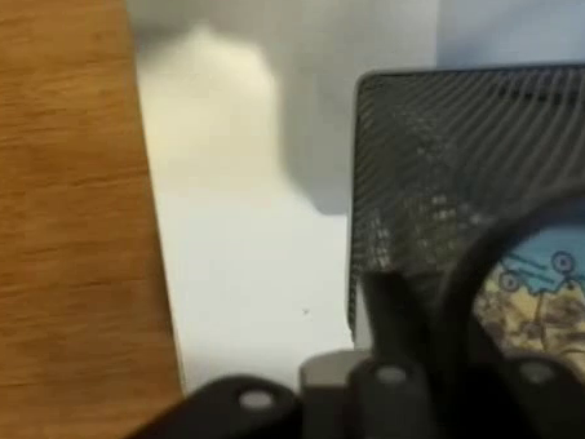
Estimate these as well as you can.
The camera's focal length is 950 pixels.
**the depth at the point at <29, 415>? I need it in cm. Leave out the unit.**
121.7

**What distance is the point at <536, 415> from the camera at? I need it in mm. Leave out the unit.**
117

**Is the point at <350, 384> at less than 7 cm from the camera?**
nope

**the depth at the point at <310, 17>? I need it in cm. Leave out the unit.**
26.4

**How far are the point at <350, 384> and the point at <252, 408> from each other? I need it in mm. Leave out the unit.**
16

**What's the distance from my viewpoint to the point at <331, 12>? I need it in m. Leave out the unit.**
0.263

